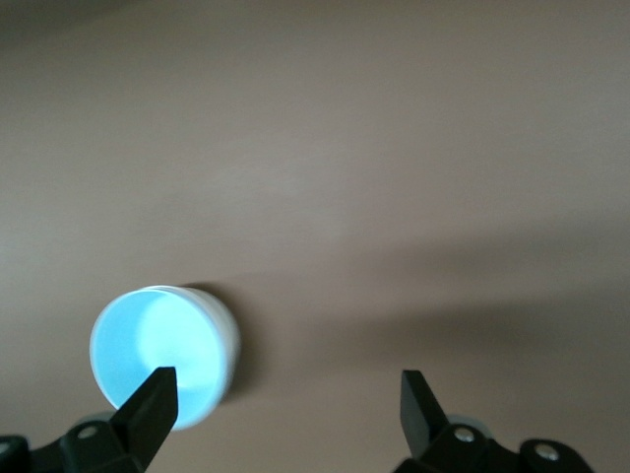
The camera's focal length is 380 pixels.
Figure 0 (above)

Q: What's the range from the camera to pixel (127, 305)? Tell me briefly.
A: About 33.2 cm.
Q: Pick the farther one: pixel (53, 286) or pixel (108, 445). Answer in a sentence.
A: Pixel (53, 286) is further away.
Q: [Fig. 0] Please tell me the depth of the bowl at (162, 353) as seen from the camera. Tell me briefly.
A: Roughly 35.8 cm from the viewpoint.
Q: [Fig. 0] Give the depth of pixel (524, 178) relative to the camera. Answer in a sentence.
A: That's 30.5 cm.
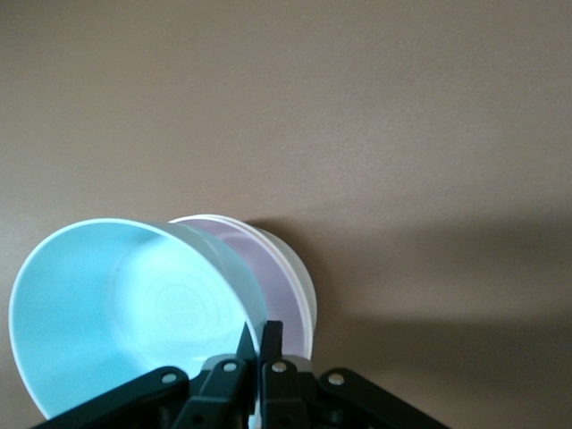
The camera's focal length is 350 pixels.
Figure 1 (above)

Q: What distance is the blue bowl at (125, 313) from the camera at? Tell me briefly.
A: About 18.5 cm from the camera.
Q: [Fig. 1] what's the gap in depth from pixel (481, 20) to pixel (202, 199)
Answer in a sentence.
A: Pixel (202, 199) is 7.0 cm farther back.
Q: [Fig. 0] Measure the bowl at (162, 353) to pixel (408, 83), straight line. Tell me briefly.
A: Somewhere around 32.8 cm.
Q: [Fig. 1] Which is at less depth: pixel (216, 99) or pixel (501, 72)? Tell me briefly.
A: Pixel (501, 72), by the look of it.
